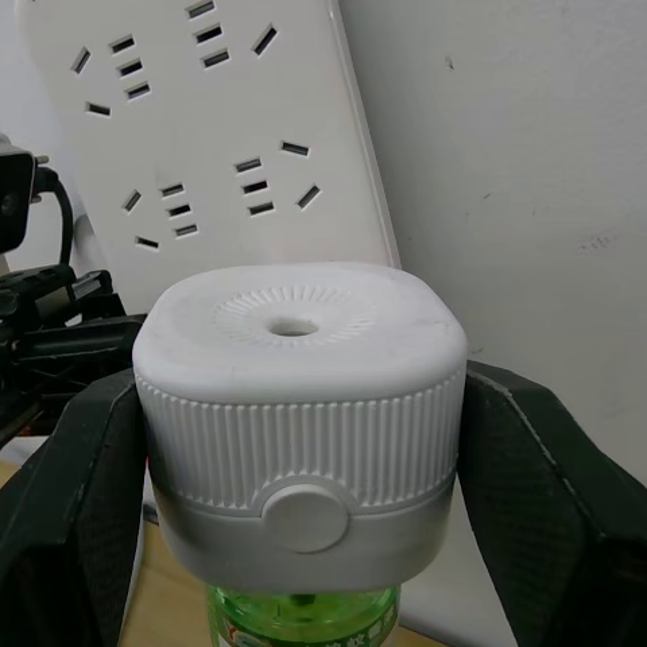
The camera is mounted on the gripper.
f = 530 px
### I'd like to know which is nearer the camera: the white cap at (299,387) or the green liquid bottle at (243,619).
The white cap is closest.

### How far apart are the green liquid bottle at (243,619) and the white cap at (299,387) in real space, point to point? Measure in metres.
They're about 0.053 metres apart.

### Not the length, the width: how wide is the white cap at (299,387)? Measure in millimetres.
Looks like 50 millimetres.

